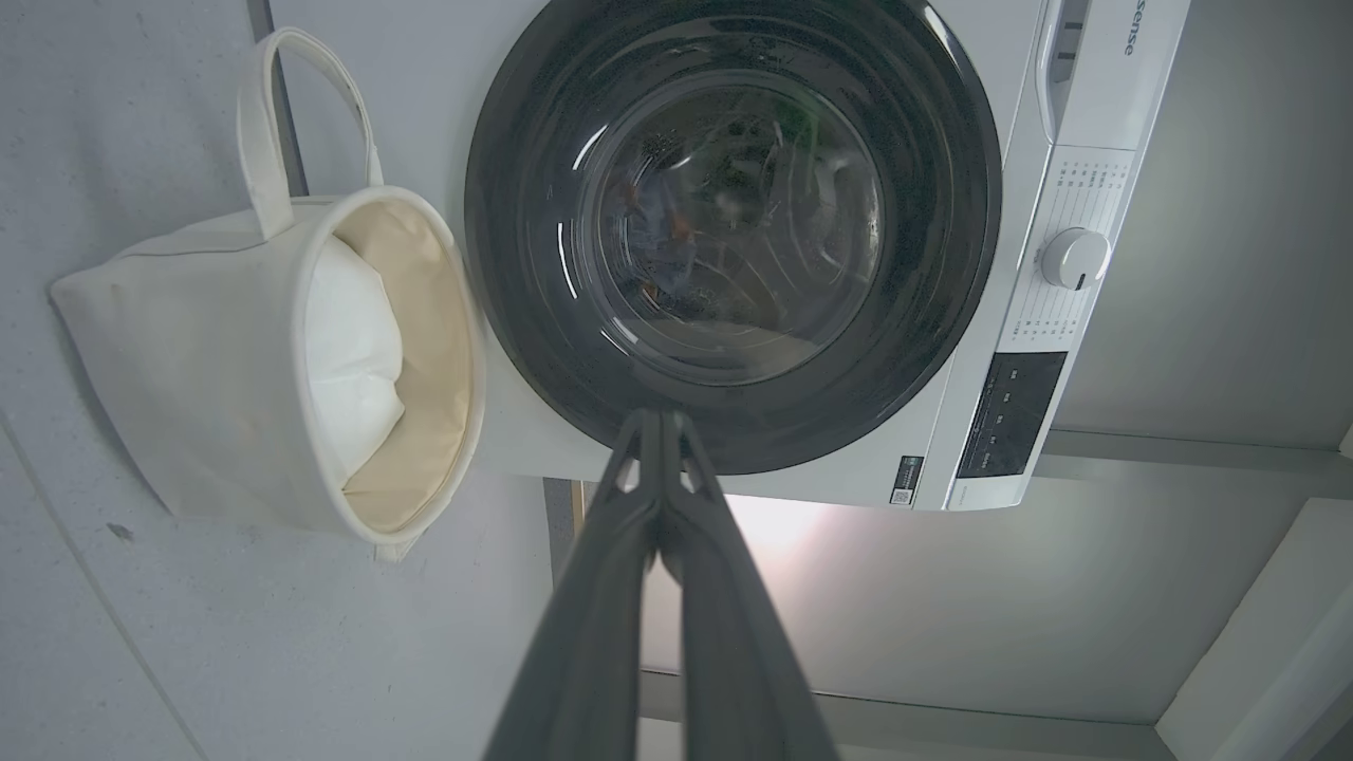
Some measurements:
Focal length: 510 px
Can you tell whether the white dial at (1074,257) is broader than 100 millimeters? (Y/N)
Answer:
N.
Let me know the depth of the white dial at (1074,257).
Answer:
Roughly 17.9 inches from the viewpoint.
